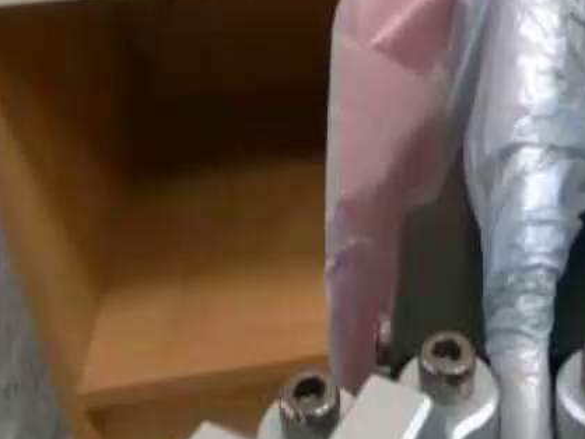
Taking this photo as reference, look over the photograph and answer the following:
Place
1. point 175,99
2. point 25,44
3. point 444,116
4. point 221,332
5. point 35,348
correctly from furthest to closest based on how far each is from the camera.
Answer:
point 175,99 → point 35,348 → point 221,332 → point 25,44 → point 444,116

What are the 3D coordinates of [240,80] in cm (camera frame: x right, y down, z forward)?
(-5.1, -10.7, 72.2)

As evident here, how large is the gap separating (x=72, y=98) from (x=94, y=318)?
117mm

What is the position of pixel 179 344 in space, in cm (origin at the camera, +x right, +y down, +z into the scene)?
(-7.5, 6.4, 50.2)

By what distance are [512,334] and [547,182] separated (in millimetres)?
19

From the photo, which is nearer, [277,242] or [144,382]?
[144,382]

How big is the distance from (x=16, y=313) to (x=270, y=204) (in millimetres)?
237

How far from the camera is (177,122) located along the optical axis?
27.20 inches

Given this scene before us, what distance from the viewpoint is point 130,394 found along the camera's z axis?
488 mm

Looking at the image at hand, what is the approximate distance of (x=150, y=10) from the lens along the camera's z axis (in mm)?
689

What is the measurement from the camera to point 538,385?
0.095 metres

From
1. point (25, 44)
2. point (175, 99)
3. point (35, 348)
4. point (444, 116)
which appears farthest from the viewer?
point (175, 99)

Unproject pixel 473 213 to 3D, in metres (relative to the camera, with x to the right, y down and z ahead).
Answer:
(0.031, -0.001, 0.116)

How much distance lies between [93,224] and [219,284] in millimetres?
95

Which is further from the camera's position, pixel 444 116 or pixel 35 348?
pixel 35 348

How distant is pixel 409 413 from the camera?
0.269ft

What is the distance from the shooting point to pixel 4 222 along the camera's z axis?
424 millimetres

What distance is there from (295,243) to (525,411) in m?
0.461

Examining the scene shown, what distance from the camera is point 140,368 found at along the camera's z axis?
1.612ft

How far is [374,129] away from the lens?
144 millimetres

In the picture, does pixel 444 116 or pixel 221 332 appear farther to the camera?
pixel 221 332

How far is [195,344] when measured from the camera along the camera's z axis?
0.500 m

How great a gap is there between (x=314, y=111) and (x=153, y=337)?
0.248m
